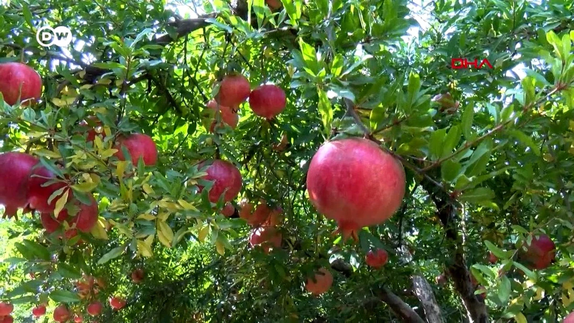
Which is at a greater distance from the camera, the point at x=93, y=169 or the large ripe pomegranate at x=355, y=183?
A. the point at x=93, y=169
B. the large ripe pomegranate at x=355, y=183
A. the point at x=93, y=169
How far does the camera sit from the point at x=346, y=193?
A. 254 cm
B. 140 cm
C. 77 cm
C. 77 cm
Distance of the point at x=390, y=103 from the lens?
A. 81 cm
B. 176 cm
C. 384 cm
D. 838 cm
A. 81 cm
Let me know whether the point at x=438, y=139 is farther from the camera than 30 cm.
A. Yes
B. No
A. Yes
